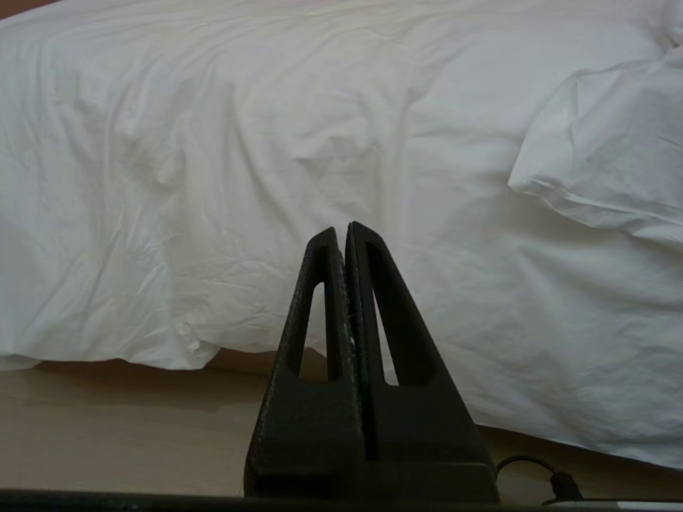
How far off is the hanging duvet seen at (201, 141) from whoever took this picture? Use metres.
0.520
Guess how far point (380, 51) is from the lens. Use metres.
0.542
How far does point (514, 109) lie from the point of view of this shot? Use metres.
0.502
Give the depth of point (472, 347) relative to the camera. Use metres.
0.530
